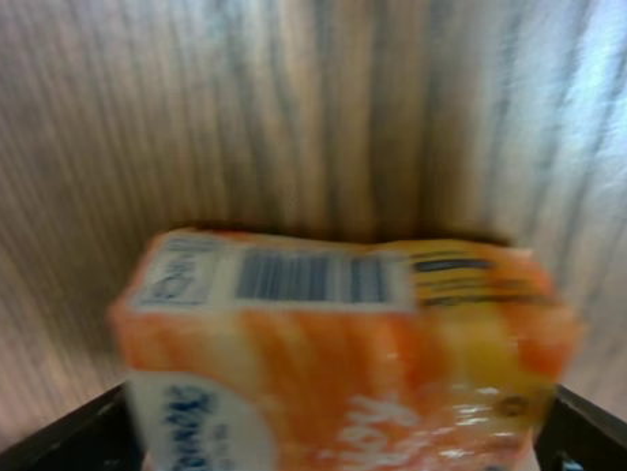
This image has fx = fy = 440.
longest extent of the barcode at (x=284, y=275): 28 mm
